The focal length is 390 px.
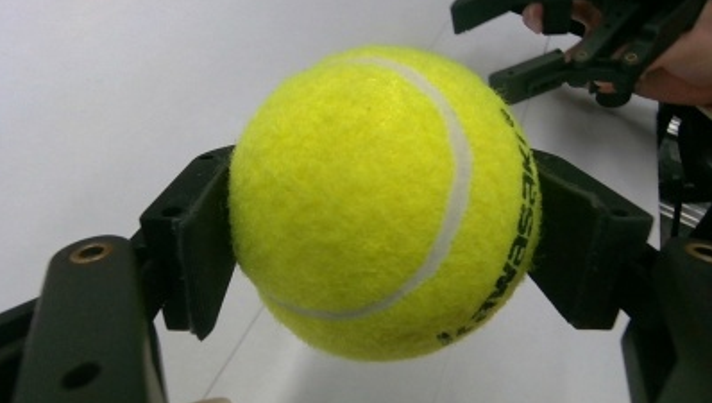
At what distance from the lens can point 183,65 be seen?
275mm

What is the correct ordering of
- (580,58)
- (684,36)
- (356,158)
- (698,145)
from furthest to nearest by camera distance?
(698,145), (684,36), (580,58), (356,158)

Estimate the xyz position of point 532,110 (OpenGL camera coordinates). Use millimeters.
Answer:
(143, 74, -318)

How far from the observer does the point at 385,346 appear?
78 millimetres

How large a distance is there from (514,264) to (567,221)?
0.79 inches

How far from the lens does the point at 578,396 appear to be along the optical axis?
19.2cm

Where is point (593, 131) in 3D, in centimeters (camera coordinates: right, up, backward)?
(19.2, 5.6, -31.7)

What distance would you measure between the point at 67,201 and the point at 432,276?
0.691 feet

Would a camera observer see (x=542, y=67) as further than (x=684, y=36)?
No

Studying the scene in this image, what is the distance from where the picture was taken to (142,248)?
0.074 meters

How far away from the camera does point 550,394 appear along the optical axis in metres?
0.190

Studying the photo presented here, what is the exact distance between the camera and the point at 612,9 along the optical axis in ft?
0.737

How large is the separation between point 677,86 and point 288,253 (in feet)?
1.110

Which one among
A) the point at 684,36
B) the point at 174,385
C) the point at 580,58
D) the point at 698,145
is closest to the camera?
the point at 174,385

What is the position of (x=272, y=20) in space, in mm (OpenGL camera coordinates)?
(-70, 152, -325)

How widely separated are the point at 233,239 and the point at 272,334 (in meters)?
0.110

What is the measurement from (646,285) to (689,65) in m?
0.269

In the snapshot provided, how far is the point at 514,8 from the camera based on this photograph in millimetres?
272

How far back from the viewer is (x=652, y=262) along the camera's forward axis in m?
0.077

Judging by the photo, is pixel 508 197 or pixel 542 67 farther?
pixel 542 67

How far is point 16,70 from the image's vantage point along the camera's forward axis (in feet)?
0.801

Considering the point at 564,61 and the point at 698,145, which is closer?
the point at 564,61

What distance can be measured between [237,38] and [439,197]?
11.30 inches
